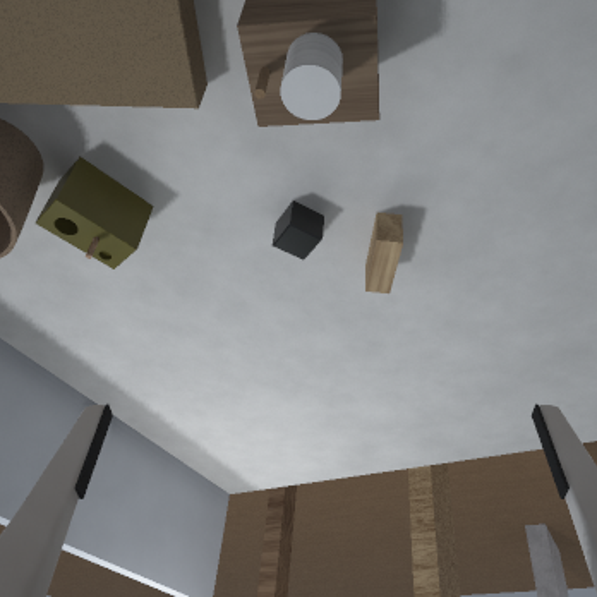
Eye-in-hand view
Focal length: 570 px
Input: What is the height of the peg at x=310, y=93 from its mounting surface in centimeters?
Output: 3.5cm
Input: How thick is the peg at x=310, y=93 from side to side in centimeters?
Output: 3.1cm
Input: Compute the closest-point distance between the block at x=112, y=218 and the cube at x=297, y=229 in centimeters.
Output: 10.7cm
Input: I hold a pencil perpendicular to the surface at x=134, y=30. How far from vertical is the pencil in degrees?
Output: 0 deg
